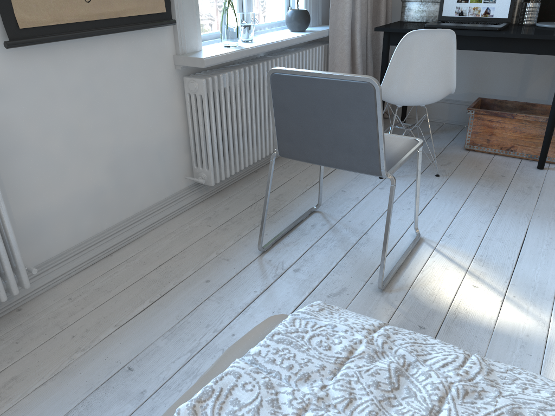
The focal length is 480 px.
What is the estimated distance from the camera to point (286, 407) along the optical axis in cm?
62

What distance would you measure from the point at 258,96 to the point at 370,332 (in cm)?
207

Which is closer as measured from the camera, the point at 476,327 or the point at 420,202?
the point at 476,327

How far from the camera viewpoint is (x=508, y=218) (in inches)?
92.1

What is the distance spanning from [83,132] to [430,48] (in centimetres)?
171

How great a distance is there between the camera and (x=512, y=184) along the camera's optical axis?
2696 millimetres

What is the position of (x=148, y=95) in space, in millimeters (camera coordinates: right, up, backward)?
(-578, 545, -2158)

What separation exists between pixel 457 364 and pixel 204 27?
230cm

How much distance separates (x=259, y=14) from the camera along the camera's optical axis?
292 cm

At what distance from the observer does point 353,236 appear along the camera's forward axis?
2.21 m

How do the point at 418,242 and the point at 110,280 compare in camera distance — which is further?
the point at 418,242

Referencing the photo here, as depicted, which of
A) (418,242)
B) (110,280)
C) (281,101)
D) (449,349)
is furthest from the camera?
(418,242)

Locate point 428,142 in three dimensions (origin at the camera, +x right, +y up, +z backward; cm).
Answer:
(106, 52, -336)

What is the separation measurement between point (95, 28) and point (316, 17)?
182cm

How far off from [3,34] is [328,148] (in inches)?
45.2

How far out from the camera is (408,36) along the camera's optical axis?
2397mm

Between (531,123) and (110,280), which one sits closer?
(110,280)

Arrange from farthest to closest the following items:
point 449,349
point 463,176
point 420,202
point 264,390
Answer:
point 463,176 > point 420,202 > point 449,349 > point 264,390

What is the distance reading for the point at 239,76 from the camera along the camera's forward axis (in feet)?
8.13

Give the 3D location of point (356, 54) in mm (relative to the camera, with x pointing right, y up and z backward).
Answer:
(535, 1091, -3238)

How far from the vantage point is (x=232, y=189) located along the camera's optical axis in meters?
2.70

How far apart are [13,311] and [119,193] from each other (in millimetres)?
648

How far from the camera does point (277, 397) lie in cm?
64
